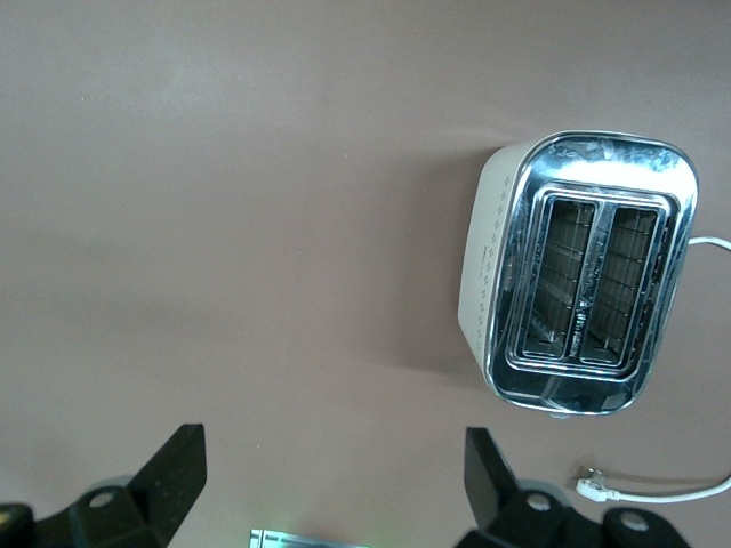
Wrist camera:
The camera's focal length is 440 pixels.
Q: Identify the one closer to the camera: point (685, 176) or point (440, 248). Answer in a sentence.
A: Point (685, 176) is closer.
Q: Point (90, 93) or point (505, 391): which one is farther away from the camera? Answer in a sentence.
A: It would be point (90, 93).
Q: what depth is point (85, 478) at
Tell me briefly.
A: About 65.0cm from the camera.
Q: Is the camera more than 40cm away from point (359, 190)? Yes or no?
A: Yes.
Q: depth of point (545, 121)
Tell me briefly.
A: Depth: 52.2cm.
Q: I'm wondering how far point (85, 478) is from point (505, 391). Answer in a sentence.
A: That's roughly 63.1cm.
